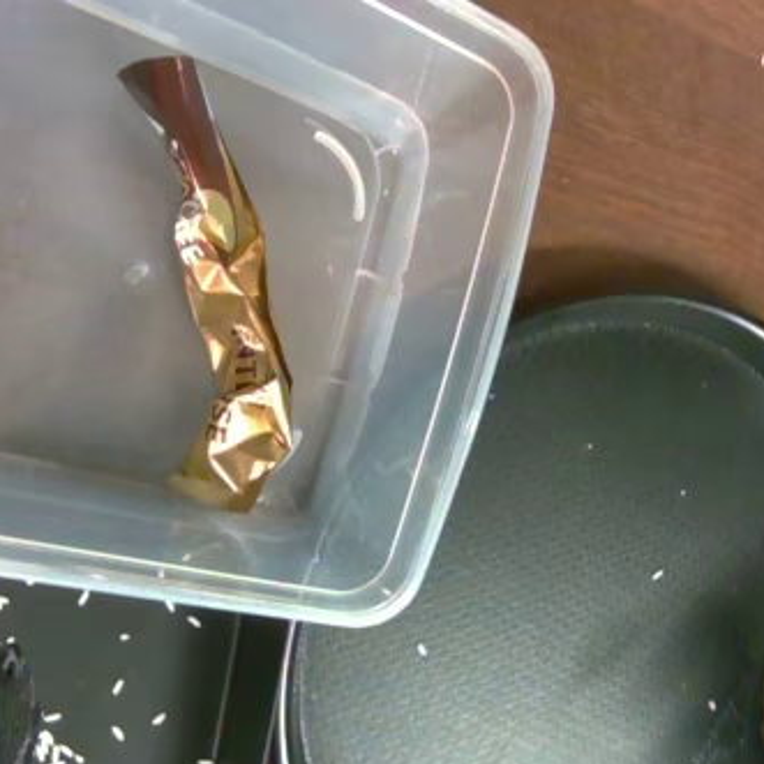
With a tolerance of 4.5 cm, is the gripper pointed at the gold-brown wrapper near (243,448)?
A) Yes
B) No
B)
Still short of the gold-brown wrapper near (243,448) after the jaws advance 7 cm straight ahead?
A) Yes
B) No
A)
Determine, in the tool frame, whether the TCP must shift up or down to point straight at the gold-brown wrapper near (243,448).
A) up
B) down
B)
